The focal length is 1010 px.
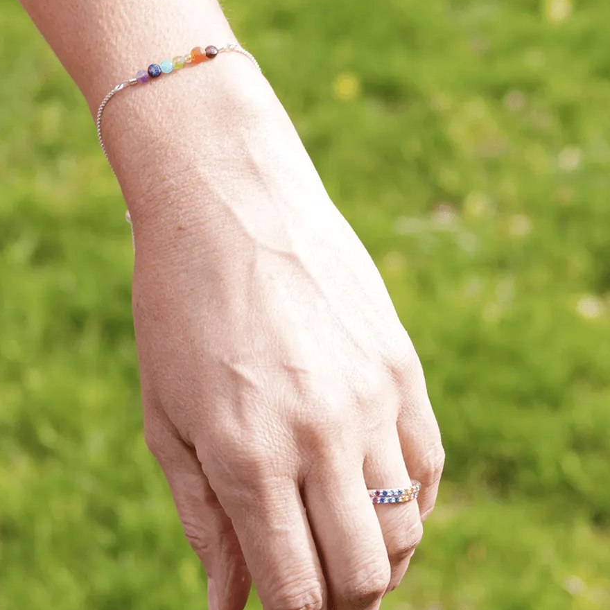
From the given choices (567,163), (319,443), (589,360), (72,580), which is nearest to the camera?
(319,443)

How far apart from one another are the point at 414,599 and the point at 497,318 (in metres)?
0.93

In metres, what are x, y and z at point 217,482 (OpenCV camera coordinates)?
(-0.10, 0.21, 1.16)

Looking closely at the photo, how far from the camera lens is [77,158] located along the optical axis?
372cm

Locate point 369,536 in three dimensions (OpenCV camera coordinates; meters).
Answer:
(0.07, 0.26, 1.14)

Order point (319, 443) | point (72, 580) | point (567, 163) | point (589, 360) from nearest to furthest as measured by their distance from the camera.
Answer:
point (319, 443) → point (72, 580) → point (589, 360) → point (567, 163)

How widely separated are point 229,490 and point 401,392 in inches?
9.2

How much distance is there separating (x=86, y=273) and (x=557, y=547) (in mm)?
1661

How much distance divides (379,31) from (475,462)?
2.08 metres

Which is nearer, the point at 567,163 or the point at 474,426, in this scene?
the point at 474,426

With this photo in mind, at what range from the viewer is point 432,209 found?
346 centimetres

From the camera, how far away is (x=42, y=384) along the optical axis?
290 centimetres

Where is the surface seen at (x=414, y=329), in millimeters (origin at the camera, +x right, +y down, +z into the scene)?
(321, 72, 2938)

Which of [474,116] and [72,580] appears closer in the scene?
[72,580]

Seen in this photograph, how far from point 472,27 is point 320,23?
622mm

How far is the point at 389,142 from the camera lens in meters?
3.64

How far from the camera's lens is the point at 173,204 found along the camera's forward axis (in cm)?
124

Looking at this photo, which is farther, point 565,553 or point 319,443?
point 565,553

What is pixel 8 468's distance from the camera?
2.73 m

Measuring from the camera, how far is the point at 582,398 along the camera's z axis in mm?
2772

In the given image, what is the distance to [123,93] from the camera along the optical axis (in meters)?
1.28

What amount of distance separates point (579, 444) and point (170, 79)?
1832mm

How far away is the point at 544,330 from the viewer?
2.92m
